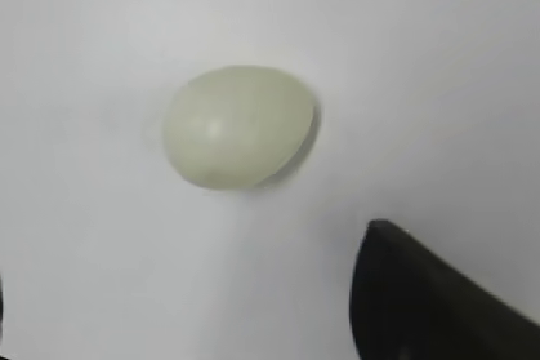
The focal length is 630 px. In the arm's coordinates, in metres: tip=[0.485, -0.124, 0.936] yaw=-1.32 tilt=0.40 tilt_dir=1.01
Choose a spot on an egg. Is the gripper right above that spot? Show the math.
Egg: at (236, 127)
Spot straight below the gripper: (261, 171)
Offset right in the picture ≈ -0.009 m
Offset up in the picture ≈ 0.016 m
Picture right, in the arm's axes = (cos(yaw), sin(yaw)) = (cos(-1.32), sin(-1.32)) = (0.248, -0.969)
Picture up, in the arm's axes = (-sin(yaw), cos(yaw)) = (0.969, 0.248)
Move = offset right * picture right + offset up * picture up = -0.009 * (0.248, -0.969) + 0.016 * (0.969, 0.248) = (0.013, 0.013) m
Target = tip + move = (0.485, -0.124) + (0.013, 0.013) = (0.498, -0.111) m
Length of the move = sqrt(0.013^2 + 0.013^2) = 0.018 m
Lined up (within 0.02 m)? 0.018 < 0.02, so yes
